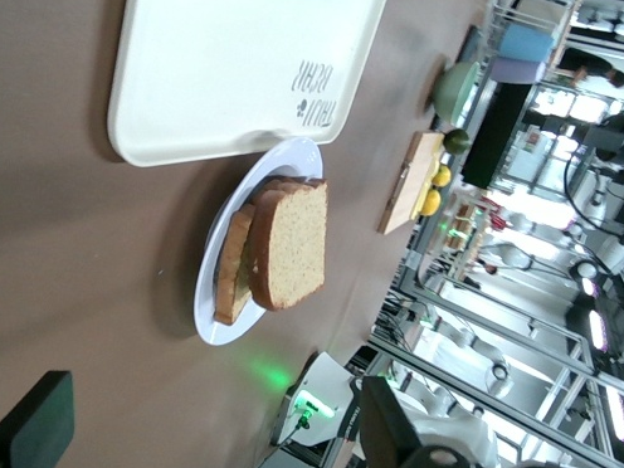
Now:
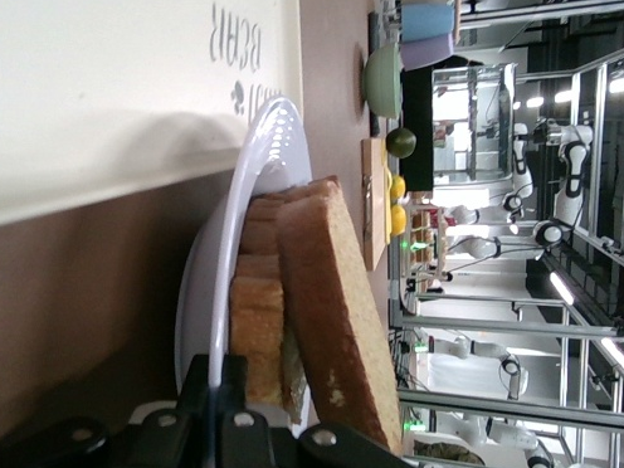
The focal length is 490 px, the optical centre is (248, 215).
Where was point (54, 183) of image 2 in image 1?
[205, 145]
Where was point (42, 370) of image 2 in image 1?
[179, 207]
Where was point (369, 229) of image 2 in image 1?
[393, 202]
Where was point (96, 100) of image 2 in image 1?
[229, 114]
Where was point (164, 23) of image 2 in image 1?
[270, 77]
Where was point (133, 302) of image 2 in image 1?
[215, 195]
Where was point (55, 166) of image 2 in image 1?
[207, 139]
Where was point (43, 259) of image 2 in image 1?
[192, 170]
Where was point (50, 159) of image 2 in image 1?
[207, 136]
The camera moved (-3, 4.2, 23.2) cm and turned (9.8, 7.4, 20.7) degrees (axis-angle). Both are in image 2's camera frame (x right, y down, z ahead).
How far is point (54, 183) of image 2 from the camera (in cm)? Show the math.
In image 1: (205, 145)
Lens distortion: small
With the camera's turn undone = (205, 145) rotated by (-9.8, -7.4, -20.7) degrees = (134, 258)
Disparity in x = 134 - 54 = 80 px
Pixels from centre = 134 - 248 = -114 px
Depth = (focal length * move right - pixels from centre * move ahead) / disparity = (490 * (-3) - (-114) * 23.2) / 80 = (-1470 - (-2644.8)) / 80 = 1174.8 / 80 = 14.7 cm
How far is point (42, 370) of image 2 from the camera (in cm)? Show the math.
In image 1: (179, 207)
Lens distortion: small
With the camera's turn undone = (179, 207) rotated by (-9.8, -7.4, -20.7) degrees = (130, 329)
Disparity in x = 130 - 42 = 88 px
Pixels from centre = 130 - 248 = -118 px
Depth = (focal length * move right - pixels from centre * move ahead) / disparity = (490 * (-3) - (-118) * 23.2) / 88 = (-1470 - (-2737.6)) / 88 = 1267.6 / 88 = 14.4 cm
